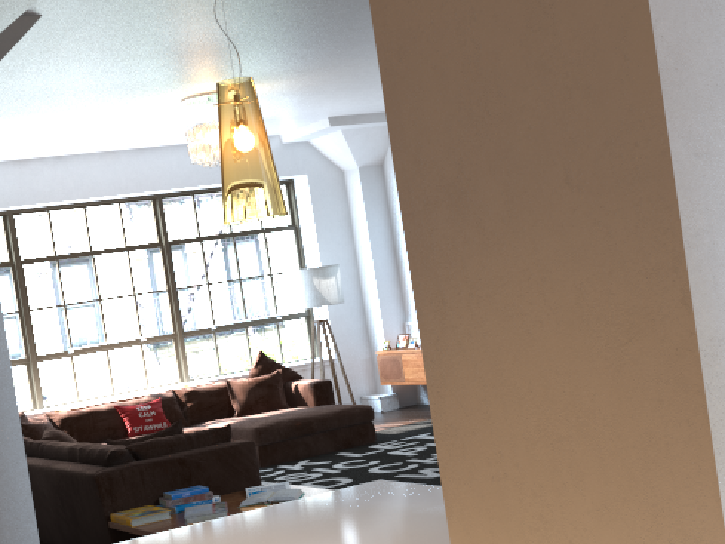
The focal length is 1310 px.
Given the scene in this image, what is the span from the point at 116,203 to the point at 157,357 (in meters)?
1.60

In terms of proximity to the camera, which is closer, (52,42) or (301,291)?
(52,42)

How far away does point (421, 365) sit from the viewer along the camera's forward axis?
13.0m

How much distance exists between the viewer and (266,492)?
7.32 metres

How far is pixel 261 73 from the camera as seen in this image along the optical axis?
9.57 meters

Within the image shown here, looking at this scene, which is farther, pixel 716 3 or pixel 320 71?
pixel 320 71

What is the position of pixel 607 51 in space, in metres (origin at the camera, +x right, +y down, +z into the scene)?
(0.31, -0.28, 1.73)

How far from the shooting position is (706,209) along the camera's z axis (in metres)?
1.68

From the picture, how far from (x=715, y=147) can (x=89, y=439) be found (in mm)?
10014

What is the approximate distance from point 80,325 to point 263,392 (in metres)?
2.13

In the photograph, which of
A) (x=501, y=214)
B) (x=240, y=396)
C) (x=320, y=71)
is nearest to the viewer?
(x=501, y=214)

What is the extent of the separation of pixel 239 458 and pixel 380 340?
6095 millimetres

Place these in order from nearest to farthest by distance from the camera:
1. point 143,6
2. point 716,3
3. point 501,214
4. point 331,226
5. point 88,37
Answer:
point 716,3 < point 501,214 < point 143,6 < point 88,37 < point 331,226

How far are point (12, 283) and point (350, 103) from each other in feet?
11.9

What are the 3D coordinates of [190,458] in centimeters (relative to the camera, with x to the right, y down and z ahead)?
(-101, 110, 765)

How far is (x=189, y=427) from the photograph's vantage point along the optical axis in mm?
11558

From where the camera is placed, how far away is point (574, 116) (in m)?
1.79

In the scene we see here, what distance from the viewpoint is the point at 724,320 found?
168 cm

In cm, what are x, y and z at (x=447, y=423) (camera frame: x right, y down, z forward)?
(14, 24, 213)

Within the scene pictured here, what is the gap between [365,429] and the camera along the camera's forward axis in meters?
11.1

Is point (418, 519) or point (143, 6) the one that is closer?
point (418, 519)

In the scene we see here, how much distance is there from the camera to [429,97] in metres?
2.06

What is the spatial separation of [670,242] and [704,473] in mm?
292
